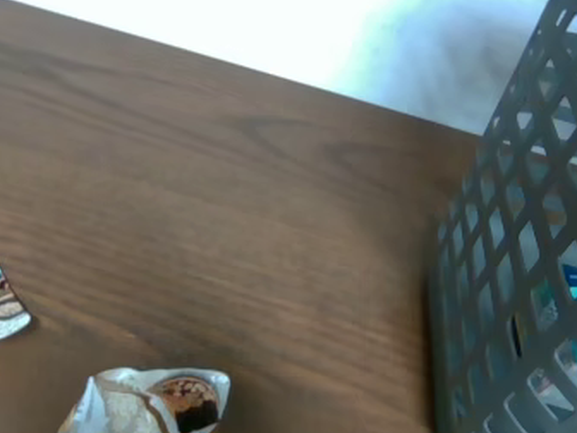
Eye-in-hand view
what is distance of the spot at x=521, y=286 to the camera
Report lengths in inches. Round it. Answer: It's about 11 inches away.
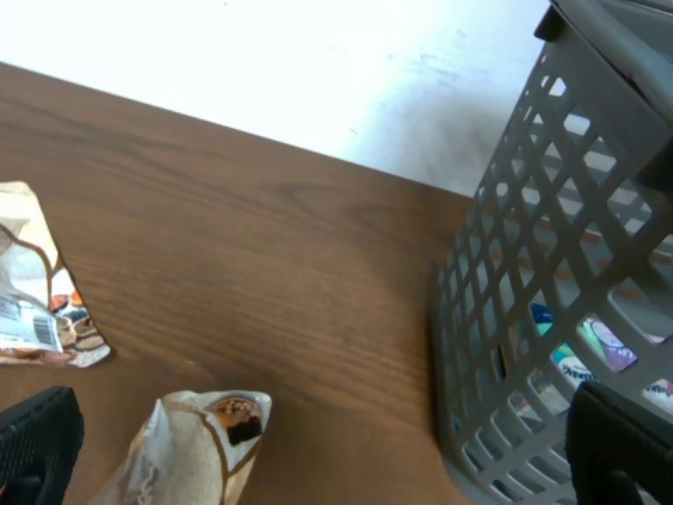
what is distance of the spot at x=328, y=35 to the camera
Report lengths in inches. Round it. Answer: It's about 20 inches away.
